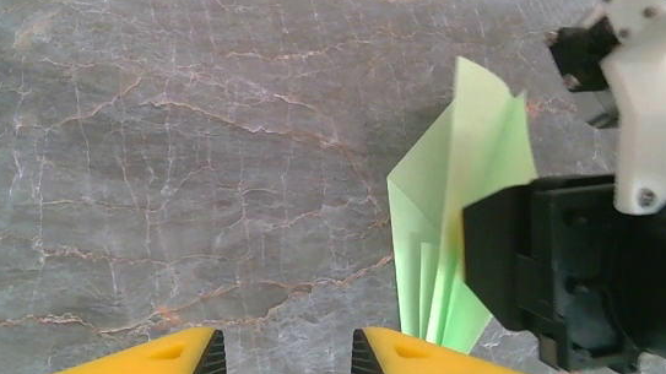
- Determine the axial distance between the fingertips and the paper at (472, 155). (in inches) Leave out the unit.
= 7.4
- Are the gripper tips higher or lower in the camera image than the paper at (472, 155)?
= Lower
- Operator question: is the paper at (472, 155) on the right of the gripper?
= Yes
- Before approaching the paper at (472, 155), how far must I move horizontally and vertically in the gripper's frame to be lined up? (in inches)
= right by 4.2 and down by 1.6
